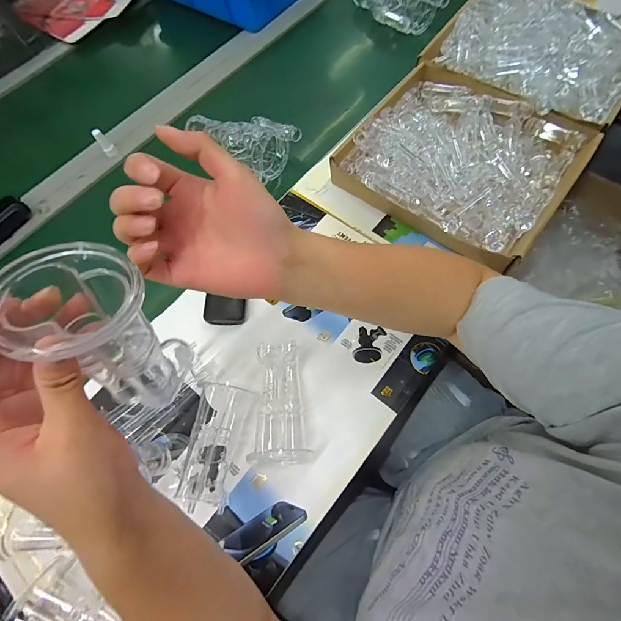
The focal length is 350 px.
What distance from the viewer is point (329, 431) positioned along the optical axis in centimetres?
42.0

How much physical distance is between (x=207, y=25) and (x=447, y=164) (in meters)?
0.847

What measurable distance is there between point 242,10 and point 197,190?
751mm

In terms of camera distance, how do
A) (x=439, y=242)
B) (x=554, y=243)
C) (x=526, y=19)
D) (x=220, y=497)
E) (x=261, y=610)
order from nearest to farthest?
(x=261, y=610)
(x=220, y=497)
(x=439, y=242)
(x=526, y=19)
(x=554, y=243)

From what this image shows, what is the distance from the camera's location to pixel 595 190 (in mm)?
644

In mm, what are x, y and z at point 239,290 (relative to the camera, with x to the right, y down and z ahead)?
(-51, -14, 250)

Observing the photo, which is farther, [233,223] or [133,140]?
[133,140]

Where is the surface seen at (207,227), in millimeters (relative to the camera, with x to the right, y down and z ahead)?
(-71, -57, 240)

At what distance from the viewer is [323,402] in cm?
43.3

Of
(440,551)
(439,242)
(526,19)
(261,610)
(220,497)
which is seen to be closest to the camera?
(440,551)

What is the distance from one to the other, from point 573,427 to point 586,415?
0.021 meters

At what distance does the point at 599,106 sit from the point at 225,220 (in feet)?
1.964

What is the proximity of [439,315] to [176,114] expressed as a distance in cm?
66.7

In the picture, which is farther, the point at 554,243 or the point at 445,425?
the point at 554,243

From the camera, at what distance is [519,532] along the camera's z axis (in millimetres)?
236

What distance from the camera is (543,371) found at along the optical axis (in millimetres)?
249

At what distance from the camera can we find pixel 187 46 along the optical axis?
3.224 ft

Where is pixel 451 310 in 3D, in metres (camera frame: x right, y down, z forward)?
(0.135, 0.000, 0.327)

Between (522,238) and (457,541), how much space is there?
388 millimetres

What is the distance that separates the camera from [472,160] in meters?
0.501

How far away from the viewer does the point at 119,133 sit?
643mm

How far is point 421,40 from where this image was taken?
73.0cm

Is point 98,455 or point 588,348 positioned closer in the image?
point 98,455
